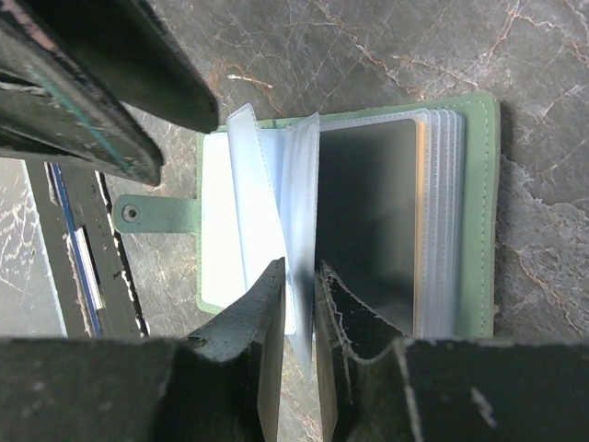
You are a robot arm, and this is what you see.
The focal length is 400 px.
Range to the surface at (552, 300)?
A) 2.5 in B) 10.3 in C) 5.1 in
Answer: C
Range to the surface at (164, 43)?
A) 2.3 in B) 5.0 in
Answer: B
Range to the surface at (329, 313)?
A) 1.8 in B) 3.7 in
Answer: B
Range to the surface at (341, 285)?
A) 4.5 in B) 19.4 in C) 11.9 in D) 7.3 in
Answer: A
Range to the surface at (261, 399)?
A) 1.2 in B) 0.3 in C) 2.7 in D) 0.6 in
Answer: C
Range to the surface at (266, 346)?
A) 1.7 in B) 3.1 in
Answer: B
